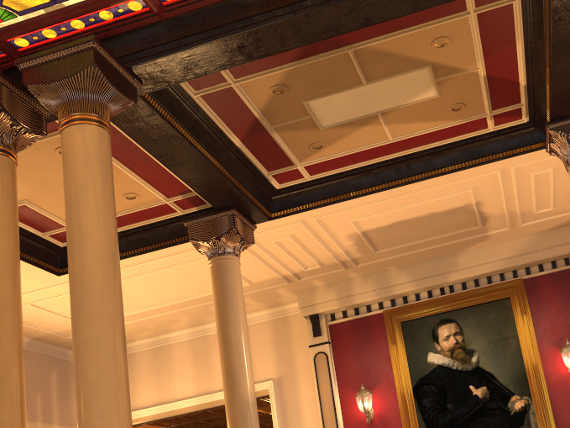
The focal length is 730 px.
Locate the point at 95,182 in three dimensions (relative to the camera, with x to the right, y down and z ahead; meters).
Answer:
(-1.37, -0.20, 5.72)

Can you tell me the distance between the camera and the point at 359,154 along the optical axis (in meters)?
8.64

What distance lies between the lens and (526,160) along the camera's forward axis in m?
9.52

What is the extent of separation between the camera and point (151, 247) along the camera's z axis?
970 centimetres

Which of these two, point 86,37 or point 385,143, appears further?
point 385,143

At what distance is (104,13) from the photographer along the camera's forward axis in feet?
20.2

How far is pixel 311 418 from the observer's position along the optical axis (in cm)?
1296

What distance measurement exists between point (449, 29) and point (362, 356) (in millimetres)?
7344

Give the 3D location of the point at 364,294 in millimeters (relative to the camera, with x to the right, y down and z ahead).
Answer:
(1411, 1405, 12807)

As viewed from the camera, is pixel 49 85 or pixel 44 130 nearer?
pixel 49 85

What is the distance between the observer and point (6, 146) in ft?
20.4

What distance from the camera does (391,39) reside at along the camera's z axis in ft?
22.3

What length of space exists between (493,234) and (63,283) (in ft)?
22.1

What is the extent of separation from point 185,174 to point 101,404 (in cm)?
340

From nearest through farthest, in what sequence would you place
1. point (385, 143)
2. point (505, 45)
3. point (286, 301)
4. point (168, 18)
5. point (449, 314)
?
1. point (168, 18)
2. point (505, 45)
3. point (385, 143)
4. point (449, 314)
5. point (286, 301)

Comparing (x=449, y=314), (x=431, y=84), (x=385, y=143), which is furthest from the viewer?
(x=449, y=314)

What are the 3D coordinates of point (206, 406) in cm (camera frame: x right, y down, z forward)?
(-149, 371, 1413)

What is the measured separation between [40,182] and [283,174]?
8.54ft

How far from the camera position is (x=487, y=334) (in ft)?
39.8

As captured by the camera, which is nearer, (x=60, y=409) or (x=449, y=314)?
(x=449, y=314)

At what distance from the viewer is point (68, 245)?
5.58 metres

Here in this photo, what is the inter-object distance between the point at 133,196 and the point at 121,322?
3764mm

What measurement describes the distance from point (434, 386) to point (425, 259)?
2216 mm
